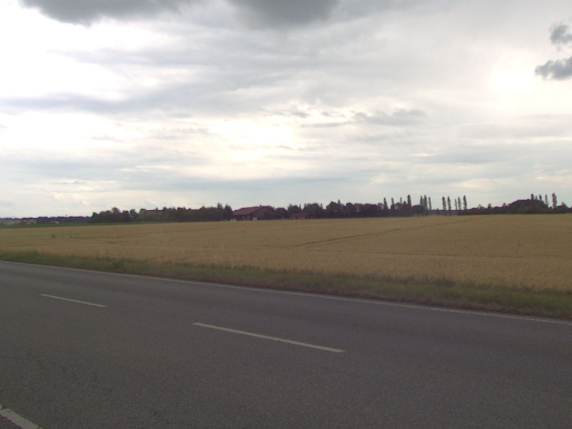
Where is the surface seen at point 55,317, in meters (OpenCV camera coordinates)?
(-3.82, 1.68, 9.72)

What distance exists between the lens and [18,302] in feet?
39.9

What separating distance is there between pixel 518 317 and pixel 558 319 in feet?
2.04

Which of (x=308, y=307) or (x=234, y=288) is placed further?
(x=234, y=288)

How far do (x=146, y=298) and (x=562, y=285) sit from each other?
30.7ft

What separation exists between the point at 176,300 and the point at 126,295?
1.69m

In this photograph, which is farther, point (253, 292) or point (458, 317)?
point (253, 292)

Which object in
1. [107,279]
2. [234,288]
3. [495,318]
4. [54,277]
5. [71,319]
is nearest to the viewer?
[495,318]

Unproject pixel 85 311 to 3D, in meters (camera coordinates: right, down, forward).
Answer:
(-3.63, 1.71, 10.60)

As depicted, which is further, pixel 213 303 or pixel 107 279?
pixel 107 279

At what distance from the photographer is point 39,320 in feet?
31.3

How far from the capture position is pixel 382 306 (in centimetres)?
1050

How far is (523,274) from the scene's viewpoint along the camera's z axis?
1492cm

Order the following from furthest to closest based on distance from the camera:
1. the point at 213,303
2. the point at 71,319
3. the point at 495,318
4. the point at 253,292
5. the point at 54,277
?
the point at 54,277 > the point at 253,292 > the point at 213,303 > the point at 71,319 > the point at 495,318

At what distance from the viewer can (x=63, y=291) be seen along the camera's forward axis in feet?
45.6

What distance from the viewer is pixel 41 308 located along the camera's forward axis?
1120 centimetres

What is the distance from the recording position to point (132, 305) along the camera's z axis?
36.5 feet

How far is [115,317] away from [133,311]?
2.32 ft

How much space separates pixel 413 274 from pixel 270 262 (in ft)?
24.4

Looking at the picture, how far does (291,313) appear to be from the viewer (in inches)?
388

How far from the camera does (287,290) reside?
13.4 metres

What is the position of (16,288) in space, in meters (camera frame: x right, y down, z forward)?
(-6.90, 1.86, 15.11)

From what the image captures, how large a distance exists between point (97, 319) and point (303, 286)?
515cm
